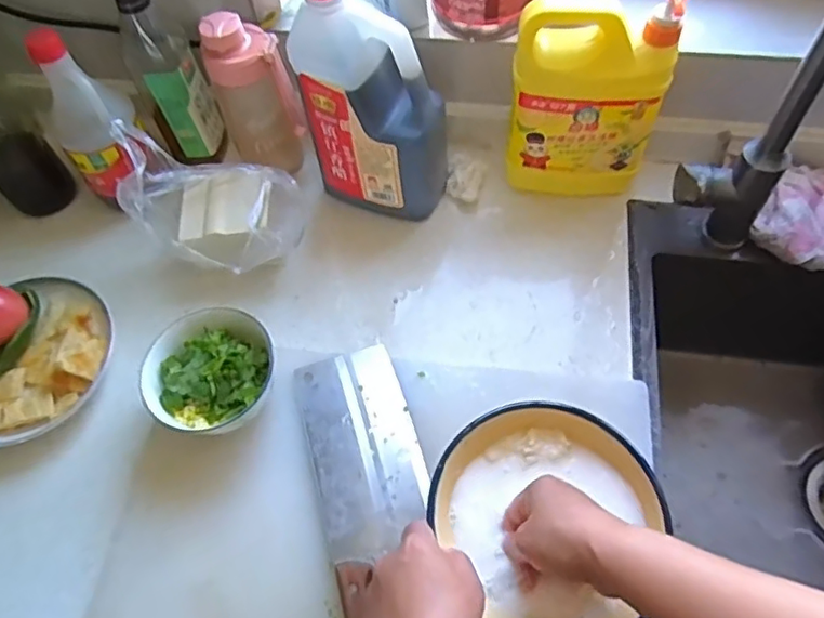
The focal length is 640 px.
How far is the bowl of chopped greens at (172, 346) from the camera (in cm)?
58.7
